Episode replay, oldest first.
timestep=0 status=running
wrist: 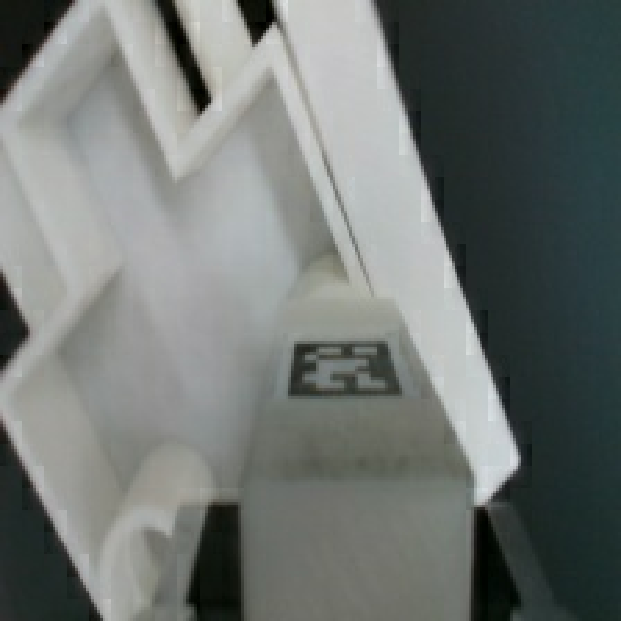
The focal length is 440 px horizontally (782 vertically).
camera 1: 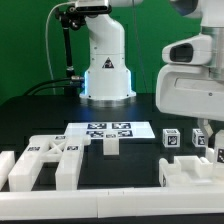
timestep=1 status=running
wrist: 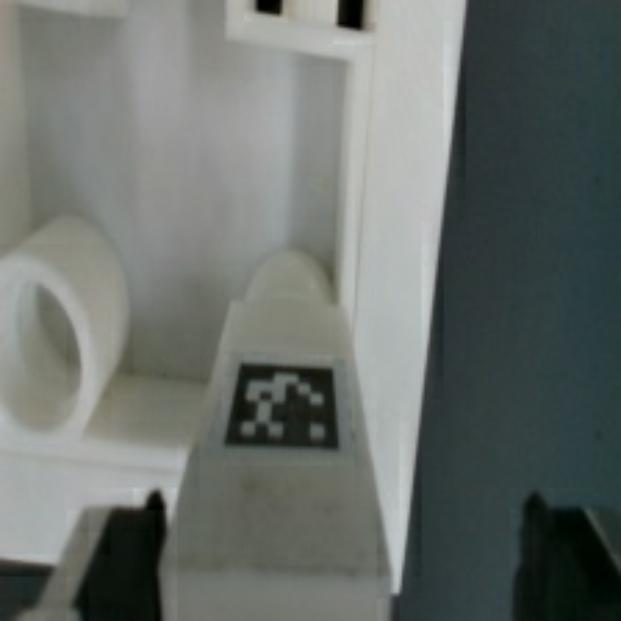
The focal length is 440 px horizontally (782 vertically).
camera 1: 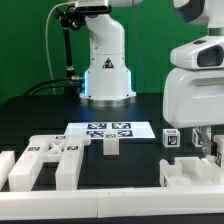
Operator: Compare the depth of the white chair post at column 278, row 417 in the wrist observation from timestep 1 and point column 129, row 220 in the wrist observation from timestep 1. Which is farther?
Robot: point column 129, row 220 in the wrist observation from timestep 1
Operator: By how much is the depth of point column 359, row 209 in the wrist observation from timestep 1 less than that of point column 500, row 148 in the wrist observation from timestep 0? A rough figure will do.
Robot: 3 cm
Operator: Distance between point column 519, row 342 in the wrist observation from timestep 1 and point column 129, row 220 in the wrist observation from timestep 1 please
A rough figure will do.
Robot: roughly 13 cm
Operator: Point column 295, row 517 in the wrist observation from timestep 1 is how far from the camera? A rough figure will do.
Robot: roughly 7 cm
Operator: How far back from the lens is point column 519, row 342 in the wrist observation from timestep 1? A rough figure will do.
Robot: roughly 15 cm
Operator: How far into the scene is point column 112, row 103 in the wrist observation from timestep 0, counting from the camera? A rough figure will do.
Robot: roughly 14 cm
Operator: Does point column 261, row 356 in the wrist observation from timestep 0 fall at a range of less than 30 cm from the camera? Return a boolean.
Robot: true
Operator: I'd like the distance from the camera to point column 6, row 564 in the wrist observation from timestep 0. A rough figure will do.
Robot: roughly 17 cm
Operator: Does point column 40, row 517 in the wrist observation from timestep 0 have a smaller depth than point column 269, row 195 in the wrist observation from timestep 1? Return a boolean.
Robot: false
